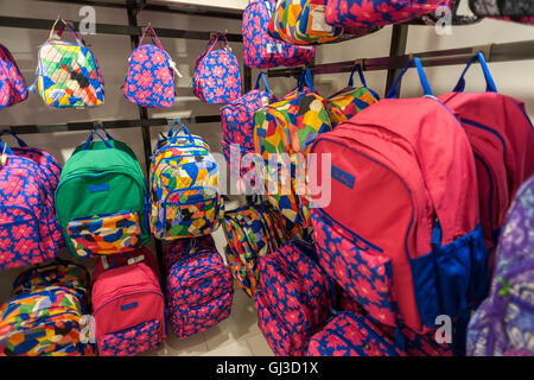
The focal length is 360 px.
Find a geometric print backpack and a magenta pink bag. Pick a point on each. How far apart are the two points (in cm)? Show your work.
Geometric print backpack: at (184, 187), depth ≈ 125.6 cm
Magenta pink bag: at (128, 308), depth ≈ 131.3 cm
Gap in the image plane ≈ 48.8 cm
Depth gap = 131.3 − 125.6 = 5.7 cm
Distance = √(gap in the image plane² + depth gap²) = √(48.8² + 5.7²) = 49.1 cm
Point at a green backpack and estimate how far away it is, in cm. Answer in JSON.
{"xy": [102, 200], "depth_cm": 122.5}
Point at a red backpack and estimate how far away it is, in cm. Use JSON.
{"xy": [401, 211], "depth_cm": 71.8}
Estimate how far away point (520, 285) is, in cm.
53.3
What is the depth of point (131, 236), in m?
1.281
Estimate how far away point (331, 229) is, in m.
0.845
